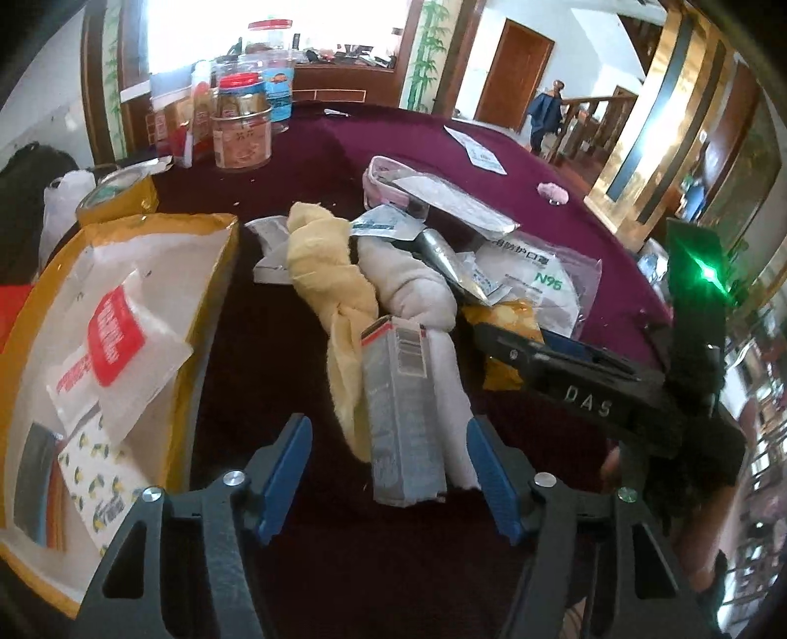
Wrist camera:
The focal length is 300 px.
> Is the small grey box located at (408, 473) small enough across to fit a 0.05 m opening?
yes
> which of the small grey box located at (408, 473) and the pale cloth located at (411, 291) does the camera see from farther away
the pale cloth
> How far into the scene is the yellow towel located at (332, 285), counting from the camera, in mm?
177 mm
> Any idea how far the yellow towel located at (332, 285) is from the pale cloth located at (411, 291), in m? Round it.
0.05 m
